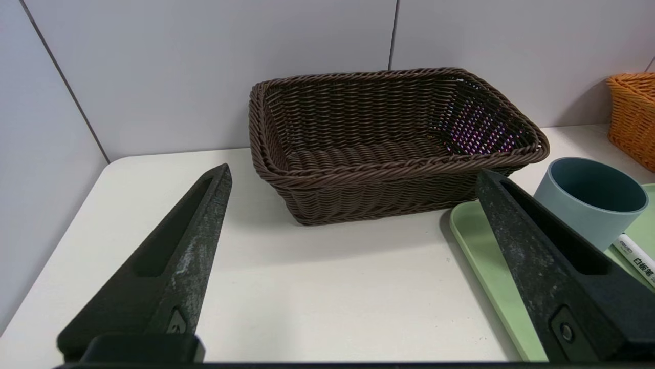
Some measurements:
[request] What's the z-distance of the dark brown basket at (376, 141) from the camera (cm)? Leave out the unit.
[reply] 47.8
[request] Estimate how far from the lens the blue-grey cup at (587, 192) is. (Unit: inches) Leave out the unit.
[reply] 11.9
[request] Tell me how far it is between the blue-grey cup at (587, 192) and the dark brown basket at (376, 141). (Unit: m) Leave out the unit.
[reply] 0.255
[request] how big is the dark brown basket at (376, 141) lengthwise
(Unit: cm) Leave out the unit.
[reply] 29.5
